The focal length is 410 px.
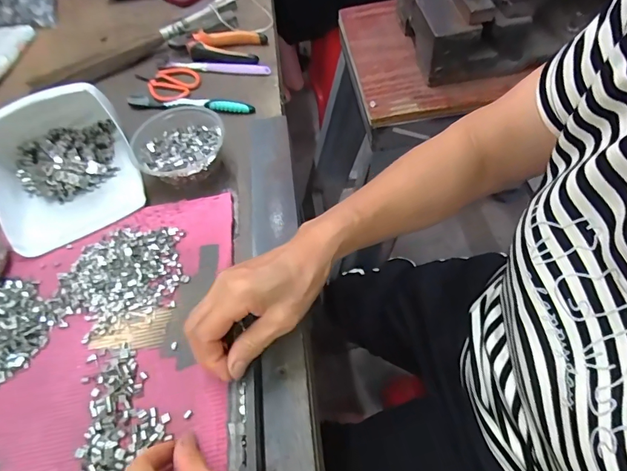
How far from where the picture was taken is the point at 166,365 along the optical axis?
0.360m

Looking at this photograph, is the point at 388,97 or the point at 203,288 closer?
the point at 203,288

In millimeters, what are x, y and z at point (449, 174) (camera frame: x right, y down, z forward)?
(126, -56, 376)

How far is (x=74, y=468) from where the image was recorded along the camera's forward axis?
0.322 meters

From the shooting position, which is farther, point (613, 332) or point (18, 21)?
point (18, 21)

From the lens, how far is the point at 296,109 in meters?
1.639

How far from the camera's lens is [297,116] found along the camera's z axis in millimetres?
1648

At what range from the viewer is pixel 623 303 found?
0.240m

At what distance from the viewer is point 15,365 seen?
1.213 ft

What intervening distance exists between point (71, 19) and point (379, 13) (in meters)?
0.564

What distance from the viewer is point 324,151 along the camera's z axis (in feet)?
3.299

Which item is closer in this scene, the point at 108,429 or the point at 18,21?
the point at 108,429

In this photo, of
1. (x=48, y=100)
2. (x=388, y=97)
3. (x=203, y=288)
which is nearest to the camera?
(x=203, y=288)

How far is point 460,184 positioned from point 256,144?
0.830 feet

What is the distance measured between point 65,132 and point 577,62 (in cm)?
54.3

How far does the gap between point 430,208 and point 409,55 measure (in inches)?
14.14

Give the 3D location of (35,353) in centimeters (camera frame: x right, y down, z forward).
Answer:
(-25.5, 10.8, 37.7)

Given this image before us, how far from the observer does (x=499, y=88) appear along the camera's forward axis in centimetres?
57.6

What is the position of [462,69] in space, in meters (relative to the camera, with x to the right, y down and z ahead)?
(0.210, -0.234, 0.568)

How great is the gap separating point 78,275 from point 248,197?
0.623 feet

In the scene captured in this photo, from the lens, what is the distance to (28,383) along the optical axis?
364mm

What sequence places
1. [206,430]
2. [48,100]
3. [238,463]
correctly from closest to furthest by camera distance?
1. [238,463]
2. [206,430]
3. [48,100]

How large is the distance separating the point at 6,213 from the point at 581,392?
0.552 m
